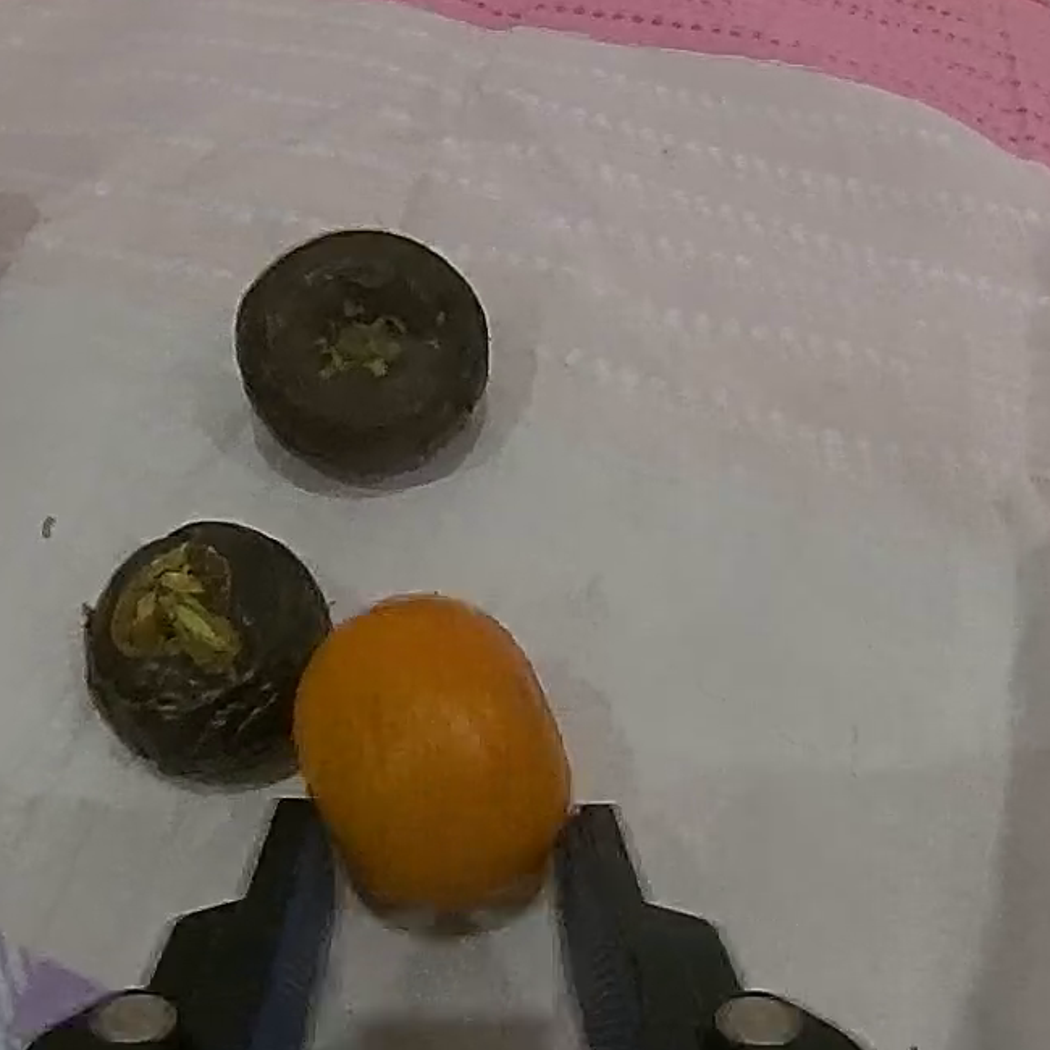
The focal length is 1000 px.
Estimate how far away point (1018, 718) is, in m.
0.14
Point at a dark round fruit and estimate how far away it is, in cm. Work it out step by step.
Location: (357, 335)
Endpoints: (274, 262), (451, 439)
Span in the image = √((451 - 274)² + (439 - 262)²) = 250 px
True span ≈ 4.2 cm
Distance from the camera = focal length × true span / span in the image = 1000 × 4.2 / 250 = 16.8 cm
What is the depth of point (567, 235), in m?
0.20
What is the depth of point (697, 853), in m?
0.14
